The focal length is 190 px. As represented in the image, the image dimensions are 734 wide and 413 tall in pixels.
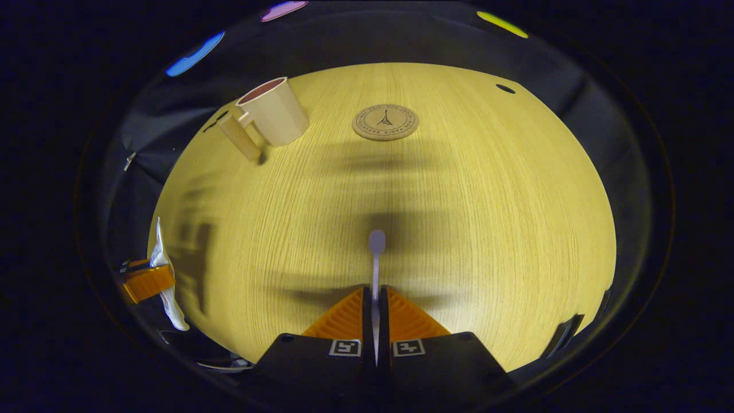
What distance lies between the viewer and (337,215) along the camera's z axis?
18.5cm

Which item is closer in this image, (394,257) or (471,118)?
(394,257)

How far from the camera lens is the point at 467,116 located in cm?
21.7

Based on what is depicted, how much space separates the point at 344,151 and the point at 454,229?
164mm

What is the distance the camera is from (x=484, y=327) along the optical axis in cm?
11.6

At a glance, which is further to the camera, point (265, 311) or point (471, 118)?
point (471, 118)

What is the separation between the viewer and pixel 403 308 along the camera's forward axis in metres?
0.103

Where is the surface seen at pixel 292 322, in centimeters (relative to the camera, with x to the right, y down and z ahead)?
(-7.7, 12.9, 14.6)

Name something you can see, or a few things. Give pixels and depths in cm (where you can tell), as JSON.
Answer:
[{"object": "cup", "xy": [272, 112], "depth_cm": 17.8}, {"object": "toothpaste", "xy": [174, 311]}, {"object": "pale toothbrush", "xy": [376, 252], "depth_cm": 16.0}, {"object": "coaster", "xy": [385, 121], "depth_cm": 22.8}]

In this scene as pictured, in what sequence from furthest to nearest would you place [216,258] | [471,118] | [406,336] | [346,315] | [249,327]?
[471,118] > [216,258] > [249,327] > [346,315] > [406,336]

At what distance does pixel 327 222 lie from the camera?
0.184 metres

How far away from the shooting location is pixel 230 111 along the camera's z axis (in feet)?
1.115

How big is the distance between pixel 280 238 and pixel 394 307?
14.5cm

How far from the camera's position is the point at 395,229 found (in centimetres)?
17.1

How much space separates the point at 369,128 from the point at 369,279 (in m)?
0.210

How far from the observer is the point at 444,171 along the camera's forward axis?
18.7 cm

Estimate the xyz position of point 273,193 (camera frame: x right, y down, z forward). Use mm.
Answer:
(-120, -26, 210)

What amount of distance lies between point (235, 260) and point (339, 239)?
146 mm
